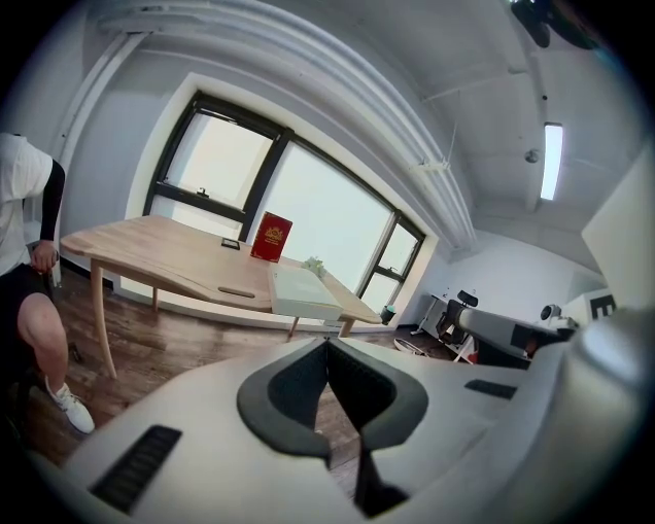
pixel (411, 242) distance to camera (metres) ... 2.39
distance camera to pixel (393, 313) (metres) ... 2.40
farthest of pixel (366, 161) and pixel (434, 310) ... pixel (434, 310)
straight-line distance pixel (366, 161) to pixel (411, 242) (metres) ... 1.64
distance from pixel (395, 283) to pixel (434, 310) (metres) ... 1.19
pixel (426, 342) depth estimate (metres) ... 2.41
